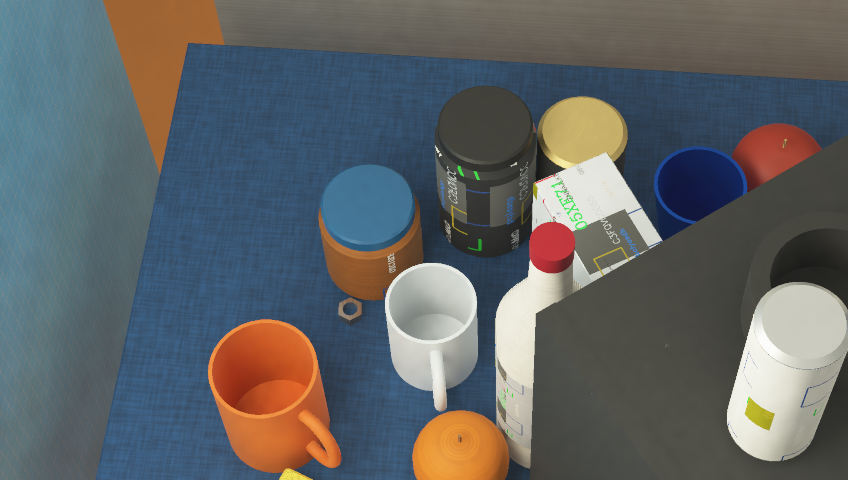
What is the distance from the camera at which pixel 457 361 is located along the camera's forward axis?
1.359 meters

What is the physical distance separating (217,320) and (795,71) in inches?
26.66

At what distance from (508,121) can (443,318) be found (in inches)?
7.30

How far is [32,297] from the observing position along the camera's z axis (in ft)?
4.637

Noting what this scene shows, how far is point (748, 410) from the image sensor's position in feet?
3.180

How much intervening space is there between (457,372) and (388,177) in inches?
6.66

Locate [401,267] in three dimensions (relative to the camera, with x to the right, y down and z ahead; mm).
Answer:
(-19, 23, 1400)

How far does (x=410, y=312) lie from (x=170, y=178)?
0.865 ft

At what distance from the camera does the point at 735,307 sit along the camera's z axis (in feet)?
3.491

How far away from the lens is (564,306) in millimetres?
1069

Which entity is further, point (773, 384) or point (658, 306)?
point (658, 306)

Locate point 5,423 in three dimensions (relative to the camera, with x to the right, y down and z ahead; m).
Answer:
(-0.338, 0.148, 1.366)

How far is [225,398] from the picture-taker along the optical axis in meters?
1.354

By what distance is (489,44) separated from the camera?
1.749 metres

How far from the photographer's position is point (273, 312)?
1.437 metres

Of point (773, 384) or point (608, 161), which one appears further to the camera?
point (608, 161)

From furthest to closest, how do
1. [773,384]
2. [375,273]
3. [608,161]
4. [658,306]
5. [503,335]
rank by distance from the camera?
[375,273] > [608,161] > [503,335] > [658,306] > [773,384]

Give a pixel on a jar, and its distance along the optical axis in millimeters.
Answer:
(369,229), 1362 millimeters
